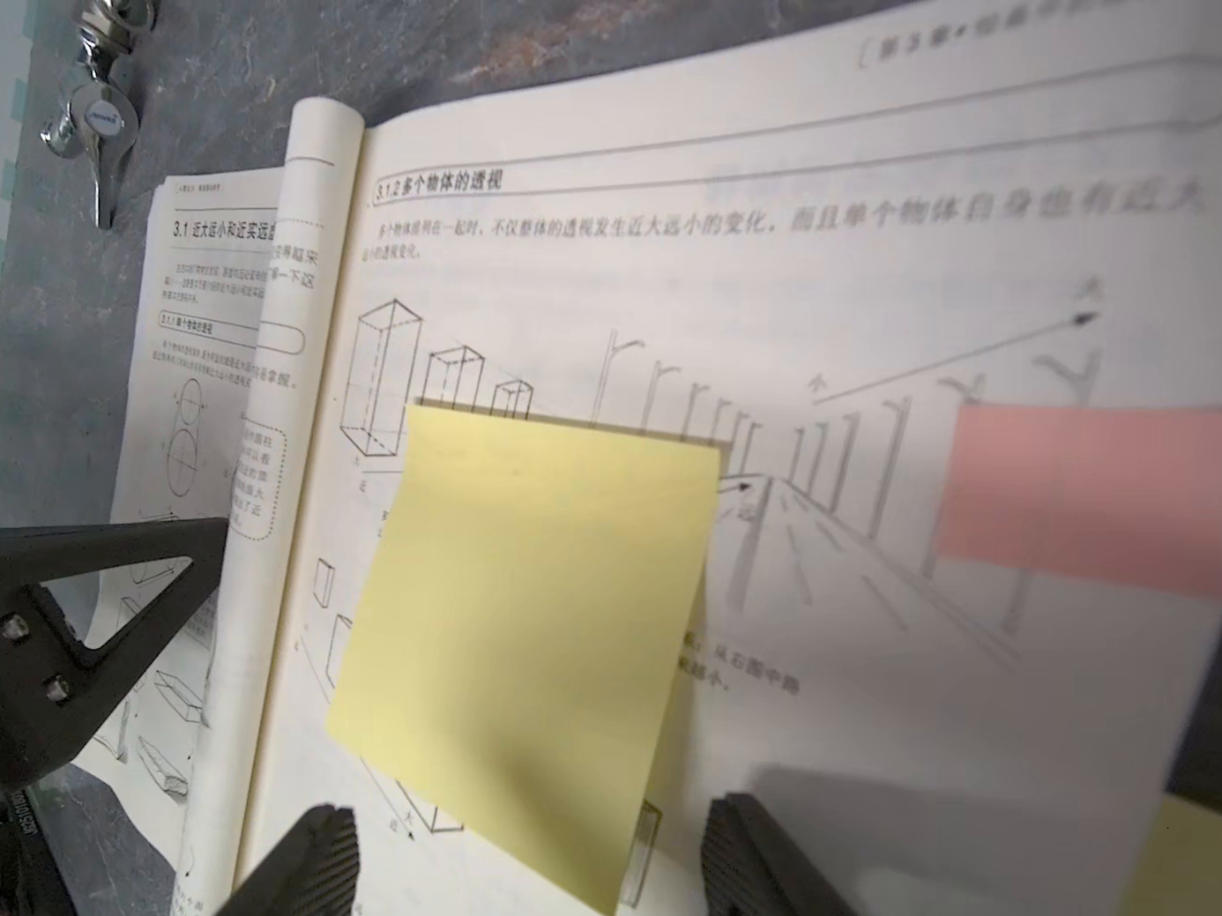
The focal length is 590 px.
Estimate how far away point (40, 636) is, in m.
0.18
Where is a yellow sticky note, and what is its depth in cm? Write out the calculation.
Position in the image: (530, 622)
Opposite edges: (467, 829), (574, 421)
Span in pixels = sqrt((574 - 467)^2 + (829 - 421)^2) = 422 px
Actual span: about 8.5 cm
Distance = focal length * actual span / span in pixels = 590 * 8.5 / 422 = 11.9 cm
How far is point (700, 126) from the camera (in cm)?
11.1
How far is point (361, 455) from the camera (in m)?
0.16
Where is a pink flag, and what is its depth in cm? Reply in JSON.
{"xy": [1162, 503], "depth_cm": 7.5}
